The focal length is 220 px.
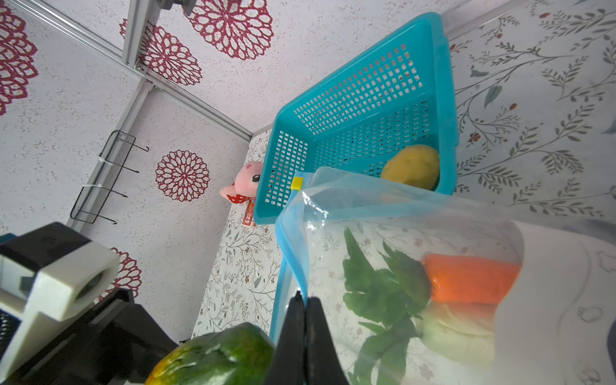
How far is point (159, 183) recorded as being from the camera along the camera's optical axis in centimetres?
70.6

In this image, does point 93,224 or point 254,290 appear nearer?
point 254,290

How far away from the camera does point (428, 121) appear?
0.344 m

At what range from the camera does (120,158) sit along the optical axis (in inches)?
24.61

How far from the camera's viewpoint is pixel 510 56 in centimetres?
29.4

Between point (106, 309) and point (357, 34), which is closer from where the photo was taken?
point (106, 309)

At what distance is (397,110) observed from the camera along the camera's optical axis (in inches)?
15.51

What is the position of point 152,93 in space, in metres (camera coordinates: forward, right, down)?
(0.704, -0.504, -0.287)

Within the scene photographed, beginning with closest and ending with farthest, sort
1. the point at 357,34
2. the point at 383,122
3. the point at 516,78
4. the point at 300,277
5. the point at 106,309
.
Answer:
the point at 300,277 → the point at 106,309 → the point at 516,78 → the point at 383,122 → the point at 357,34

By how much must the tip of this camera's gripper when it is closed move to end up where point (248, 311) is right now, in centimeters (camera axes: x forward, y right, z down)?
(41.8, -13.7, 22.8)

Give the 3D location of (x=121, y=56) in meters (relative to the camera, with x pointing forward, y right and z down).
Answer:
(0.639, -0.552, -0.362)

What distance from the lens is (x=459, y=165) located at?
0.294 m

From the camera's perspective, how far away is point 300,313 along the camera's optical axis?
0.080 metres

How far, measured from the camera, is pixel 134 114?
25.82 inches

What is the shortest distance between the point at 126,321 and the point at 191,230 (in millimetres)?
645

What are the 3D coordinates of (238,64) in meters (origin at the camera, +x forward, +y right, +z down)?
(0.590, -0.185, -0.315)

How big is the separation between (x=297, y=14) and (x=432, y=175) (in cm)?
40.0

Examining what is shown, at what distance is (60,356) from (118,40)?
2.497 feet

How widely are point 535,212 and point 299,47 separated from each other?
506mm

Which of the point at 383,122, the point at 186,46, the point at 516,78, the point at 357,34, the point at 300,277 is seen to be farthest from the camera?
the point at 186,46

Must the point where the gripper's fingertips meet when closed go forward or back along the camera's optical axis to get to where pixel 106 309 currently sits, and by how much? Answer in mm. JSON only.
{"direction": "forward", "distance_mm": 87}

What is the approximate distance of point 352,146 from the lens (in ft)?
1.461

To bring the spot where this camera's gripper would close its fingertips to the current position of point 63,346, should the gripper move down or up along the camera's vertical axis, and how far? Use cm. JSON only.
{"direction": "down", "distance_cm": 5.3}

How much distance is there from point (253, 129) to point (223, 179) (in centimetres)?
22.5

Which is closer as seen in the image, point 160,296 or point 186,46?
point 186,46

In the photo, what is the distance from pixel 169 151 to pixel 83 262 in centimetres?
70.6

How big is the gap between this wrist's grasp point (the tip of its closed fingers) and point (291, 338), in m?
0.025
